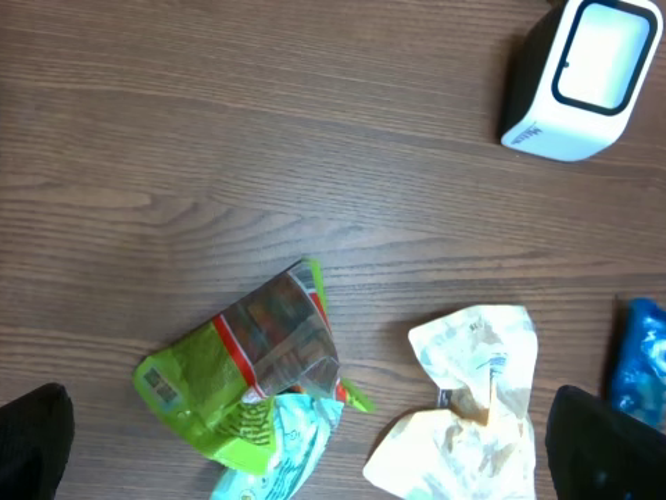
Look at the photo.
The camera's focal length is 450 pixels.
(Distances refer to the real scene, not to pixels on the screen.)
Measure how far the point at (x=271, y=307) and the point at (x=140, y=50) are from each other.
25.2 centimeters
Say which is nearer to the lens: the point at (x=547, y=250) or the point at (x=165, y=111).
the point at (x=165, y=111)
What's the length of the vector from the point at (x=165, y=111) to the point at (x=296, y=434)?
28.9 centimeters
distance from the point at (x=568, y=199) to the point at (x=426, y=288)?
17.2 centimeters
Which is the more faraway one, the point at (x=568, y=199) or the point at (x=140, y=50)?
the point at (x=568, y=199)
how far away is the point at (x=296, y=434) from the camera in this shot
33.8 centimeters
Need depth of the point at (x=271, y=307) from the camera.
35.8 centimeters
